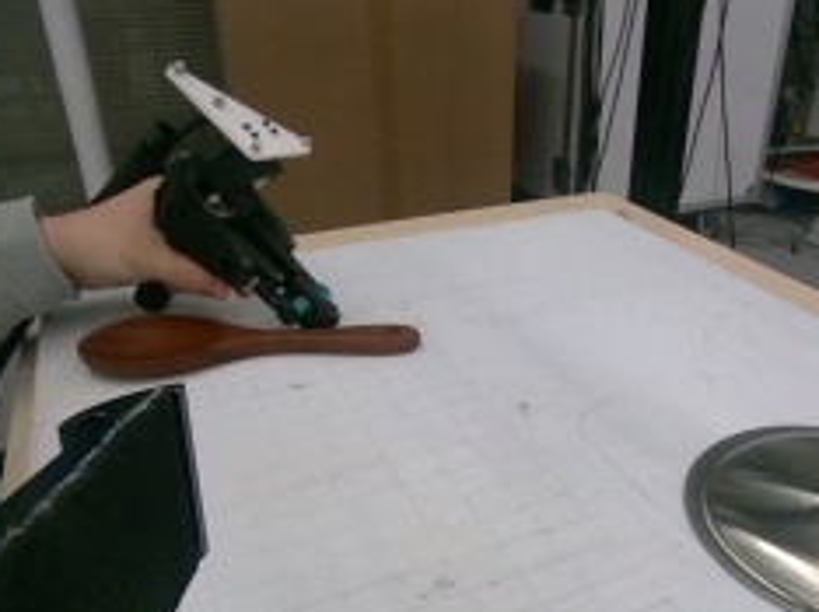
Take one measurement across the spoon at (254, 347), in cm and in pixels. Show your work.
Actual size ≈ 21.6 cm
Opposite edges: (78, 347), (414, 347)
Apparent size = 414 - 78 = 336 px
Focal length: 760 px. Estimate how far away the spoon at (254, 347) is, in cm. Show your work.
Distance from the camera = focal length · actual size / apparent size = 760 · 21.6 / 336 = 48.9 cm
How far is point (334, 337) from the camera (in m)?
0.495
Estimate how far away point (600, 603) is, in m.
0.303
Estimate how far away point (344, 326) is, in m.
0.536
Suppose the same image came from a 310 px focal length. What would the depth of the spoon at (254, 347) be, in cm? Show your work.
Distance from the camera = focal length · actual size / apparent size = 310 · 21.6 / 336 = 19.9 cm
